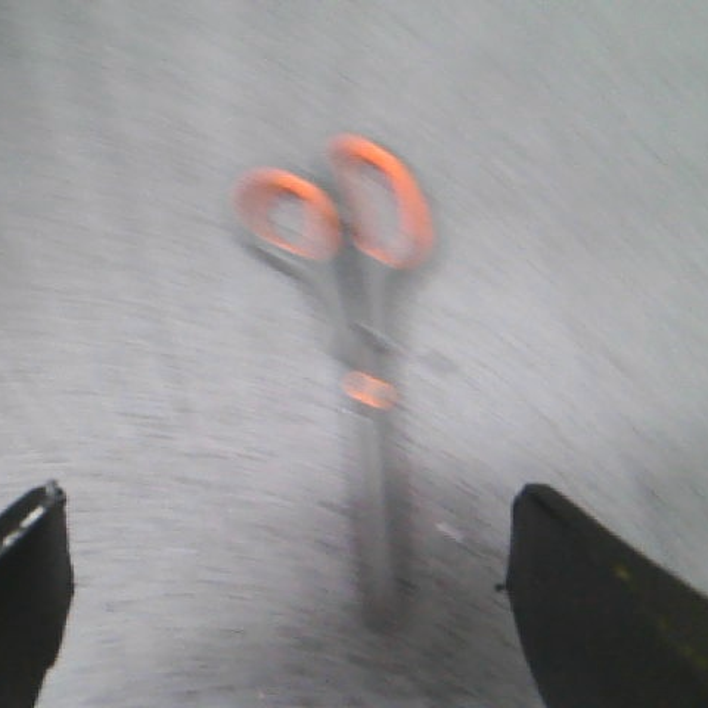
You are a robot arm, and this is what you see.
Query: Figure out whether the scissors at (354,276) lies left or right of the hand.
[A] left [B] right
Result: B
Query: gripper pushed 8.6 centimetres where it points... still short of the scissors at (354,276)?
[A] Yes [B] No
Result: A
